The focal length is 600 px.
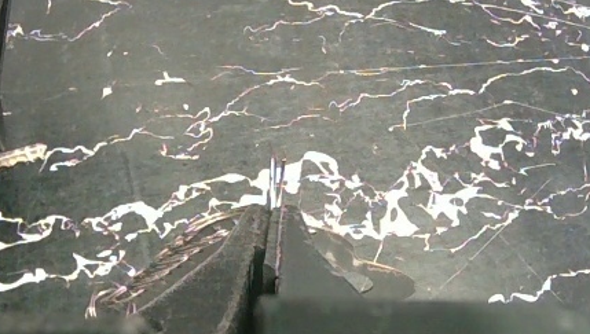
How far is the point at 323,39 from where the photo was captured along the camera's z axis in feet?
1.247

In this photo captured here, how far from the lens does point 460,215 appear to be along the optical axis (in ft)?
1.140

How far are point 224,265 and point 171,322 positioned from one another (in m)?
0.026

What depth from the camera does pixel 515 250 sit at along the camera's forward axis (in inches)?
13.65

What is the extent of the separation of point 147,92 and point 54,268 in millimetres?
107

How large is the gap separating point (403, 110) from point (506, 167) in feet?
0.244

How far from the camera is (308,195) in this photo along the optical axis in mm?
327

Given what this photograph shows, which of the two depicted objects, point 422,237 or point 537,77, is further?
point 537,77

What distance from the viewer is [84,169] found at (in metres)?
0.301

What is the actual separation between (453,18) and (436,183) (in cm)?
13.7

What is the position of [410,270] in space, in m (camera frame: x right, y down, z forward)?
(0.062, 0.055, 0.323)

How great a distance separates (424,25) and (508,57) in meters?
0.065

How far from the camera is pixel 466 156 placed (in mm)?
369

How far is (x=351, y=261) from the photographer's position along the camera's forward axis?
31.6 centimetres

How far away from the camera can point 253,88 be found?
350 millimetres

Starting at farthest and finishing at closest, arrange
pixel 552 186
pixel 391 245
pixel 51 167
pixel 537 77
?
pixel 537 77, pixel 552 186, pixel 391 245, pixel 51 167

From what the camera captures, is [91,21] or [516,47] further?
[516,47]

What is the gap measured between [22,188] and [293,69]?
166mm

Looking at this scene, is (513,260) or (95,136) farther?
(513,260)

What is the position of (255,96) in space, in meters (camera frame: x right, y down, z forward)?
(-0.023, -0.041, 0.347)

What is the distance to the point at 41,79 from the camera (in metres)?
0.317

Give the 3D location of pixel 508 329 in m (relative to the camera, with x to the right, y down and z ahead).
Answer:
(0.012, 0.009, 0.033)

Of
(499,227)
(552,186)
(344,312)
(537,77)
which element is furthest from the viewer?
(537,77)
